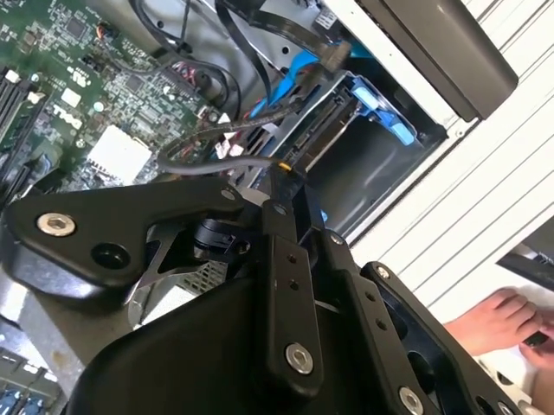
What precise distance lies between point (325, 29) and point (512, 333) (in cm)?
62.4

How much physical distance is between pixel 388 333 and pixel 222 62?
0.297m

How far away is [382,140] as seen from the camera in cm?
25.9

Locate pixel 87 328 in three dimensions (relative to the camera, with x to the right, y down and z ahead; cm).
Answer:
(-3.6, 2.3, 6.4)

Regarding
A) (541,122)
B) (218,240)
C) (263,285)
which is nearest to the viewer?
(263,285)

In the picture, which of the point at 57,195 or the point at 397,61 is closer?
the point at 57,195

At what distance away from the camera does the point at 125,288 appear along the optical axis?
0.221 ft

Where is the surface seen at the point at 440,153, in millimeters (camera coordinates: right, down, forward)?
(95, -30, 198)

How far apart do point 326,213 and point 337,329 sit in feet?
0.568

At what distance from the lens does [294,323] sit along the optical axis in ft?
0.239

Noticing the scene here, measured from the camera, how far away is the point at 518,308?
57.3 centimetres

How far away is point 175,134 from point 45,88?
11.8 cm

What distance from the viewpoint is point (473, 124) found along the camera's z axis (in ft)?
0.632

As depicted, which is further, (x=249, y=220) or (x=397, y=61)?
(x=397, y=61)

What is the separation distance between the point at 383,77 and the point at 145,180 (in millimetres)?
246

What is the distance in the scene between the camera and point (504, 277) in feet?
1.891

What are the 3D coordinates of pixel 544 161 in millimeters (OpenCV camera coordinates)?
(297, -50, 375)

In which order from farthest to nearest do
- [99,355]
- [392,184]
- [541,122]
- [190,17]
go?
[541,122], [190,17], [392,184], [99,355]

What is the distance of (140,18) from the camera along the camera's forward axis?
0.294 metres

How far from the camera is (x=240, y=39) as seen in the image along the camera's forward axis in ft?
0.722

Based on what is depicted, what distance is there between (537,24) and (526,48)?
2.1 centimetres

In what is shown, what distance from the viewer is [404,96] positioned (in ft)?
0.625

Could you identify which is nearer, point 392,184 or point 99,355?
point 99,355
